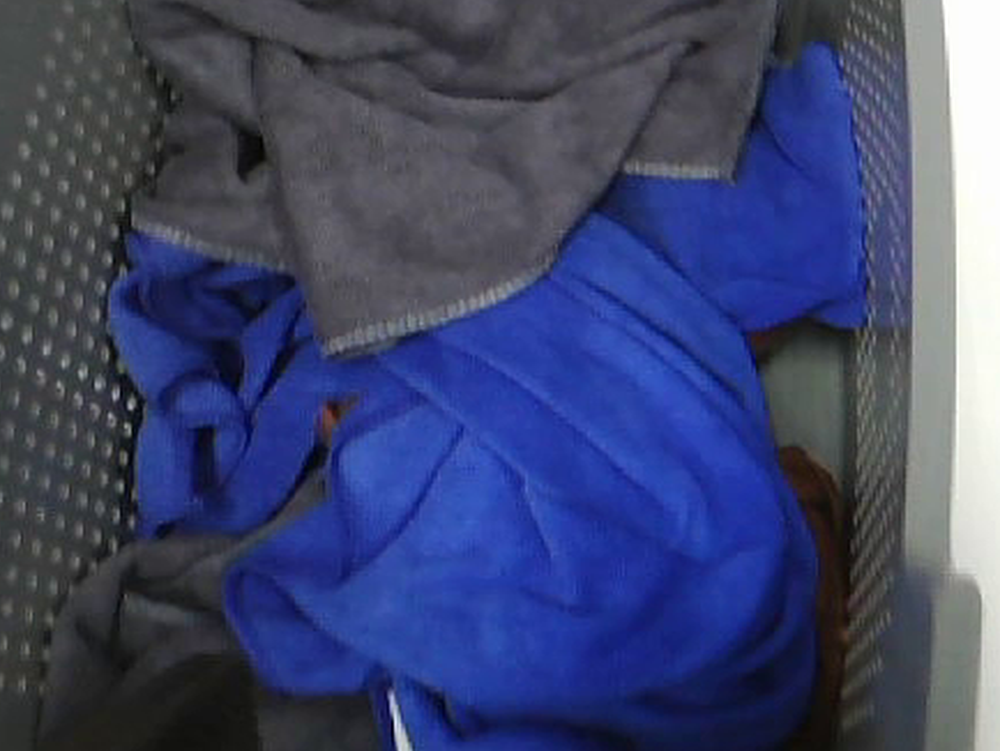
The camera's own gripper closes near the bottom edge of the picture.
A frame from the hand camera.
Prompt: Is the gripper's aim off the grey-blue cloth at (411, 104) by no more than 4 centimetres? True or false?
Response: false

Prompt: Is the gripper's aim off the blue cloth at (554, 551) by no more than 3.5 centimetres? True or false?
Response: false

Prompt: Which horizontal and vertical shift centers the end effector on the grey basket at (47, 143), in centimeters? A rough figure will do. Spell it out.
Response: eighteen centimetres to the left, then three centimetres up

Prompt: What's the along-axis gap between the gripper tips and the blue cloth at (554, 551), in centimeters? A rough figure will do. Spell it out.
Response: twenty centimetres

